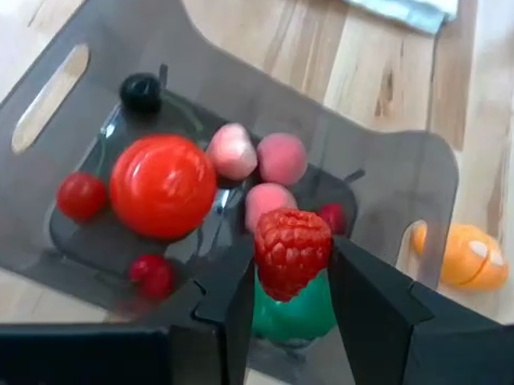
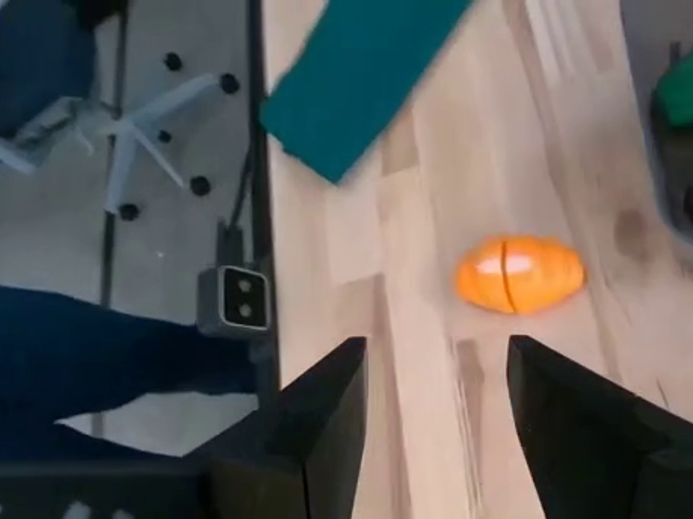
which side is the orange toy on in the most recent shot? right
